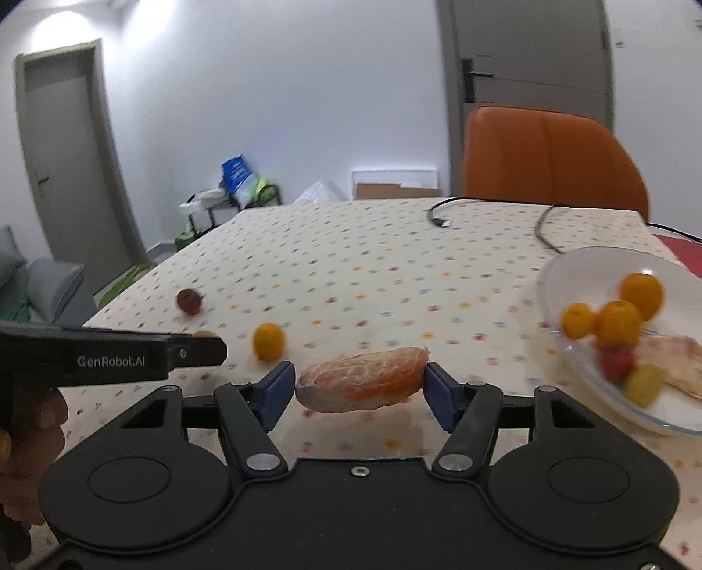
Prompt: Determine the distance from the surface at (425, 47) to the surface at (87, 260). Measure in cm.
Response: Around 268.8cm

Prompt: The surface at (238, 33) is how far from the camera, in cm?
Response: Around 139.2cm

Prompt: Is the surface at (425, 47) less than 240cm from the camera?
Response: Yes

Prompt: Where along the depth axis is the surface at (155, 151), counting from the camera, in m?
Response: Around 1.970m

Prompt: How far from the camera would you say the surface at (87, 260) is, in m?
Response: Around 1.885m

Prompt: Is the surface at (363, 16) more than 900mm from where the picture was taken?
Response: Yes

